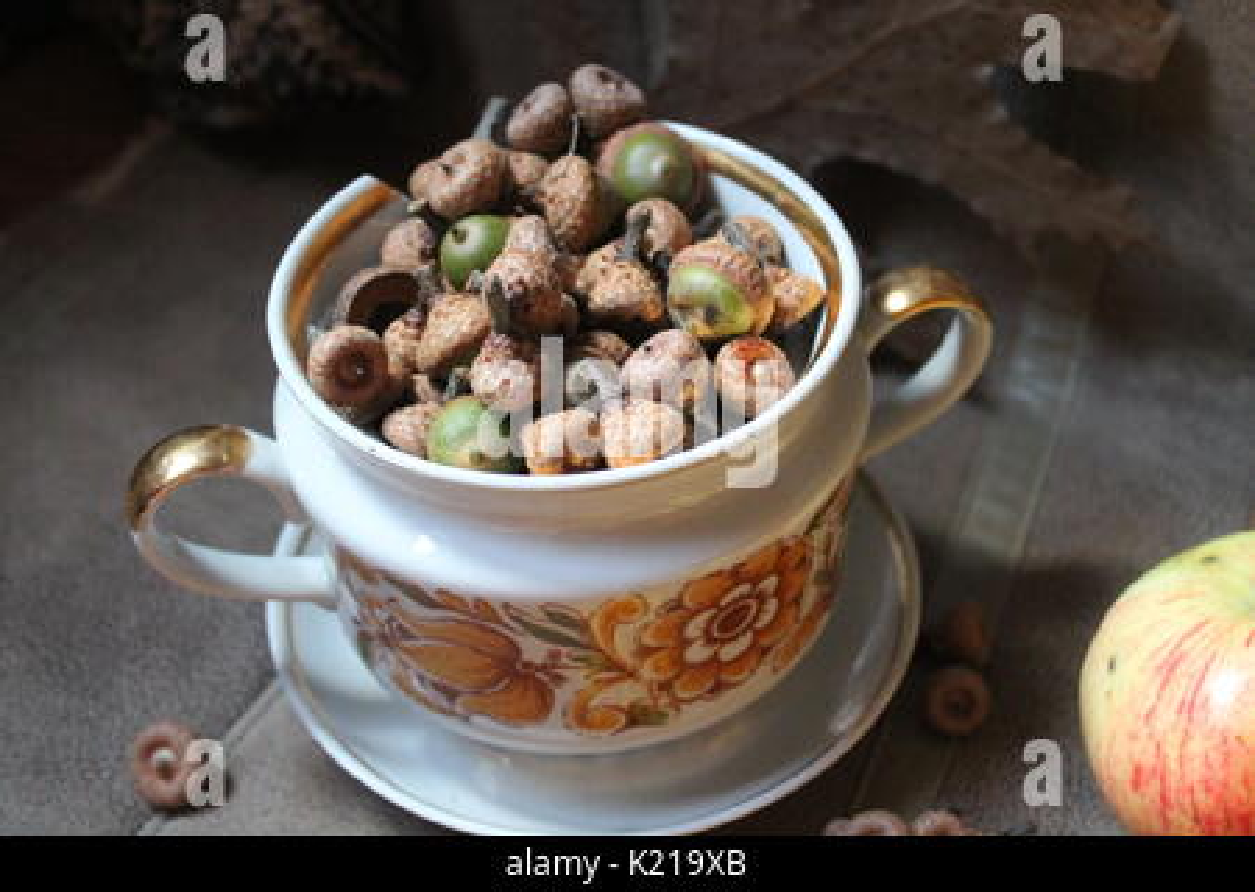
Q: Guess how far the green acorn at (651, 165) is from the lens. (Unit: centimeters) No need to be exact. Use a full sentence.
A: From the viewpoint of this photo, the green acorn at (651, 165) is 46 centimeters away.
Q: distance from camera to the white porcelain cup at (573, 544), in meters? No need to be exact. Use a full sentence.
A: The white porcelain cup at (573, 544) is at a depth of 0.43 meters.
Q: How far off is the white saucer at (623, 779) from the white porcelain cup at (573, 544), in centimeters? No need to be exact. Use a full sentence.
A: The actual distance between the white porcelain cup at (573, 544) and the white saucer at (623, 779) is close to 7 centimeters.
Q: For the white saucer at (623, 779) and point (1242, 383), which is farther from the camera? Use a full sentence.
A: From the camera's viewpoint, the farther of the white saucer at (623, 779) and point (1242, 383) is point (1242, 383).
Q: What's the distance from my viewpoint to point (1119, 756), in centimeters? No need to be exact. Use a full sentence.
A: Measured from the camera, point (1119, 756) is 45 centimeters away.
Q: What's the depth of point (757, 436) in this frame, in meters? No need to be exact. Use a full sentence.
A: Along the camera's viewing axis, point (757, 436) is 0.42 meters out.
